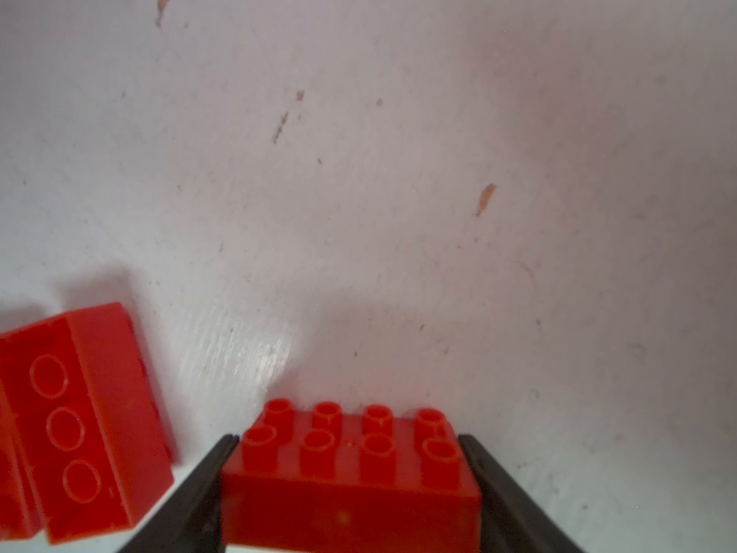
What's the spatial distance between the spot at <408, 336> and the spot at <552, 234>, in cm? about 5.2 cm
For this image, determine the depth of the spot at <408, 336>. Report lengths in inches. about 4.1 in
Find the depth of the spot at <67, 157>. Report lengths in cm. about 10.2 cm
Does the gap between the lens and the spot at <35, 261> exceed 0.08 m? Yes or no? yes
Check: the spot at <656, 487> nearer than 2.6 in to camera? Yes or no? no
